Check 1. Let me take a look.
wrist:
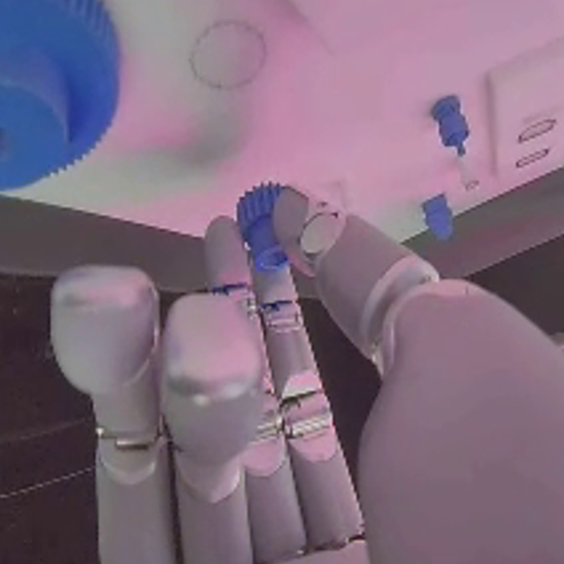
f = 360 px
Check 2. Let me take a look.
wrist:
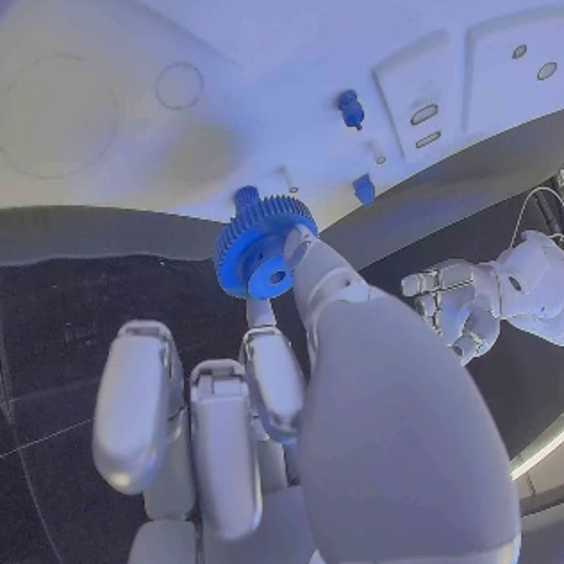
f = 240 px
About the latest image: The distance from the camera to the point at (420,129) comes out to 175 mm.
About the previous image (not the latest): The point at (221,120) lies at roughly 134 mm from the camera.
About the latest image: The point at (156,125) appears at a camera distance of 120 mm.
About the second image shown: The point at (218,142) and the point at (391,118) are 126 mm apart.
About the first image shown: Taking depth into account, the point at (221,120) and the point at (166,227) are 71 mm apart.
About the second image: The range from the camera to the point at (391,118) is 163 mm.
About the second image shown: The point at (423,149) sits 204 mm from the camera.
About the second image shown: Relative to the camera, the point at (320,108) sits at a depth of 150 mm.
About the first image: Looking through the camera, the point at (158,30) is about 92 mm away.
